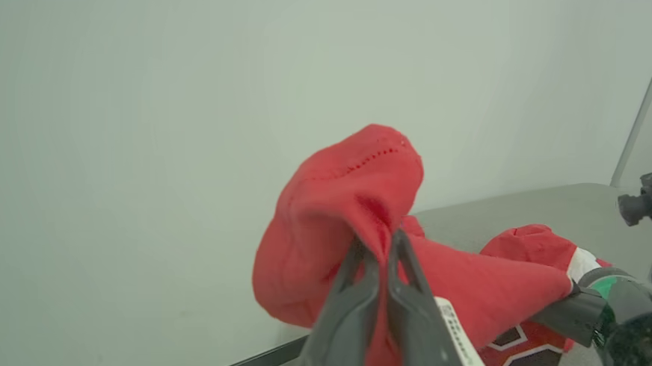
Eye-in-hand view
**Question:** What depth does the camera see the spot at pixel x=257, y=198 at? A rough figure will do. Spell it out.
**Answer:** six hundred eleven millimetres

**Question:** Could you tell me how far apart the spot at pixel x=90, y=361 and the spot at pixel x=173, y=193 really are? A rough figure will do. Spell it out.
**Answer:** two hundred eighty-four millimetres

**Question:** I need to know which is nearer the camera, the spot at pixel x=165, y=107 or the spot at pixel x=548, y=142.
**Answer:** the spot at pixel x=165, y=107

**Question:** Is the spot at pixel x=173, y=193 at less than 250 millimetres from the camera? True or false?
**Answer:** false

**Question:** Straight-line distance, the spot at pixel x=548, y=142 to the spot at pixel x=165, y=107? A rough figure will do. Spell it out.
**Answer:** one thousand sixty-five millimetres

